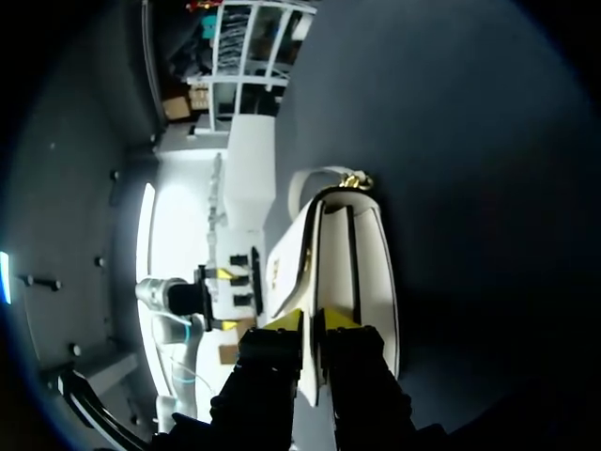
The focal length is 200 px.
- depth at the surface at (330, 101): 20.5 cm
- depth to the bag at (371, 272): 12.7 cm
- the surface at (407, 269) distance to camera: 11.0 cm
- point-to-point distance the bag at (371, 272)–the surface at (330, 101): 20.4 cm
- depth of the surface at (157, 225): 254.2 cm
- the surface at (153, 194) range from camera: 258.1 cm
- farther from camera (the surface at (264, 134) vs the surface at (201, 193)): the surface at (201, 193)
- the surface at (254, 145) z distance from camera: 53.5 cm
